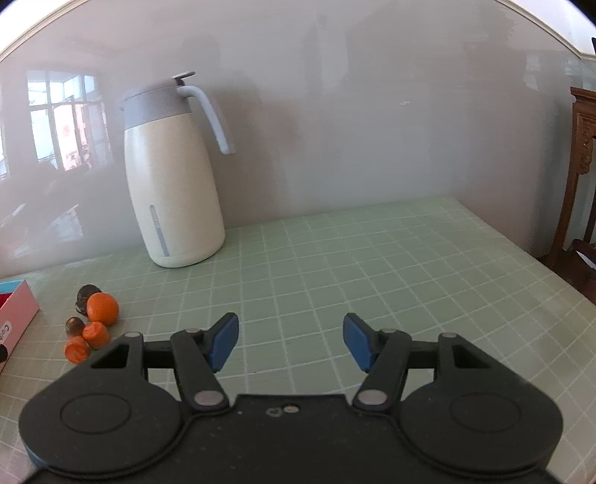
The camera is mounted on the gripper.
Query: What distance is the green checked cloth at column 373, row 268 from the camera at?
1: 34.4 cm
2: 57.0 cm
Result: 1
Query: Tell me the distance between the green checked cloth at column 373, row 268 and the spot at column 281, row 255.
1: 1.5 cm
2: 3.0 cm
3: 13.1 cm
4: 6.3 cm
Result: 3
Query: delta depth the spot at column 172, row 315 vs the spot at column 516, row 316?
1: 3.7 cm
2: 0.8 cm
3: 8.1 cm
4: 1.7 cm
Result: 3
